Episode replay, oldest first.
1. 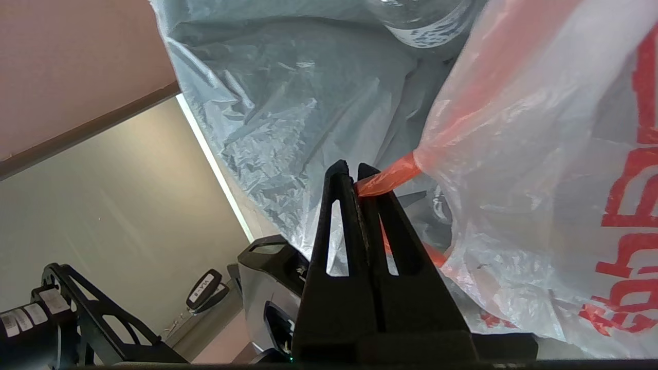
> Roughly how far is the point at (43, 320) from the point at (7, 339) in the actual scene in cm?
3.5 centimetres
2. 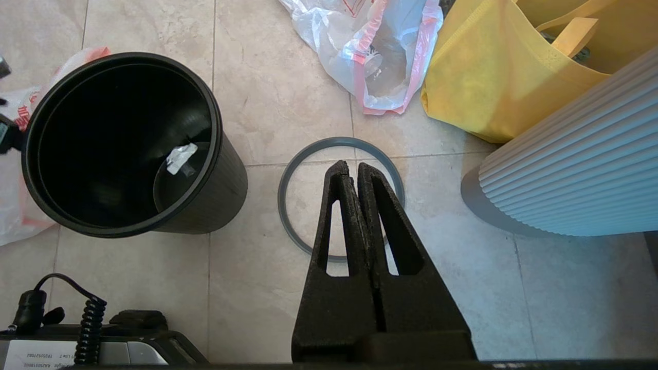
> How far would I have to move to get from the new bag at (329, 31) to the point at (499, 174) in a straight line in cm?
43.5 centimetres
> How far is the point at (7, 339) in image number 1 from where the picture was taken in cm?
40.3 centimetres
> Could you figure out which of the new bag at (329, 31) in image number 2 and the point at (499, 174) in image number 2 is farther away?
the new bag at (329, 31) in image number 2
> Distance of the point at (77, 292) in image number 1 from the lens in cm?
44.5 centimetres
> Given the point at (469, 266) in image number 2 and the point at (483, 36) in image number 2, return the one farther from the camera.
the point at (469, 266) in image number 2
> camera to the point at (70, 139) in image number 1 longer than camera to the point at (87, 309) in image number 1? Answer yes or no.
yes
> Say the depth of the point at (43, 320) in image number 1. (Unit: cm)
42.9 centimetres
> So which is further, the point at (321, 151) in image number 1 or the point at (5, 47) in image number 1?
the point at (5, 47) in image number 1
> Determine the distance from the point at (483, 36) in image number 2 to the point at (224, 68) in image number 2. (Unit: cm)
52.9 centimetres
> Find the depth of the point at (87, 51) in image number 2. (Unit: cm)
62.3 centimetres
